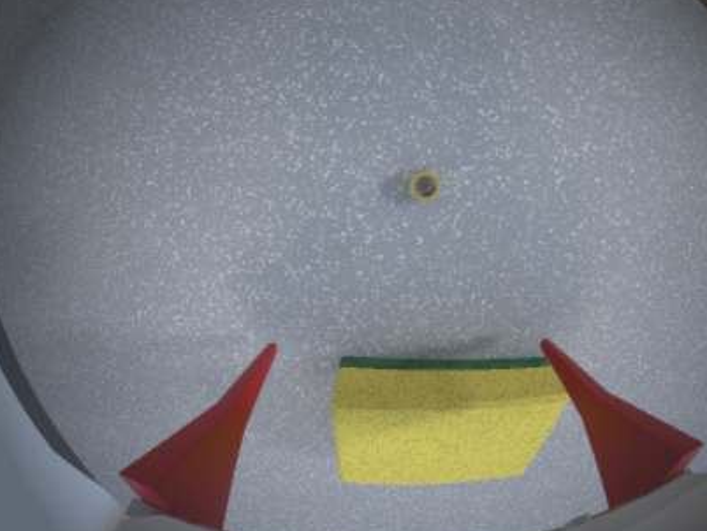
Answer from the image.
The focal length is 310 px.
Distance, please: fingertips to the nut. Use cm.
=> The Euclidean distance from the gripper fingertips to the nut is 6 cm.
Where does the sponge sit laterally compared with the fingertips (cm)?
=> The horizontal offset in the image from the tool tip to the sponge is 1 cm right.
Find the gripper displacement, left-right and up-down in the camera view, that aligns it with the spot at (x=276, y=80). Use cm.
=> The sideways and vertical offset from the gripper's axis to the spot at (x=276, y=80) is 5 cm left and 9 cm up.
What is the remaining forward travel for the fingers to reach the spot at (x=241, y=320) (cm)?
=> The fingertips would come level with the spot at (x=241, y=320) after a forward move of 1 cm.
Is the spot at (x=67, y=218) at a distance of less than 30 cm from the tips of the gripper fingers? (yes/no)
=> Yes.
